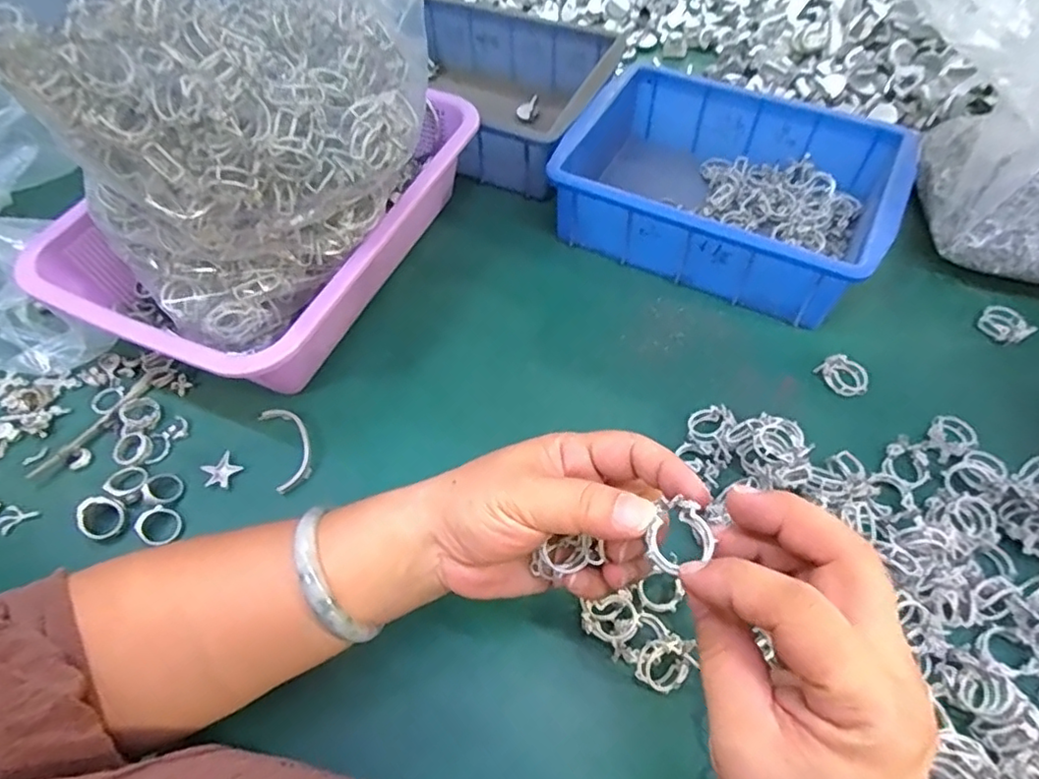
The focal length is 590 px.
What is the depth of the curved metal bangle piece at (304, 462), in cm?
39.7
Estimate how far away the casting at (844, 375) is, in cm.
41.3
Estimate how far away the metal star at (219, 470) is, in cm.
38.9
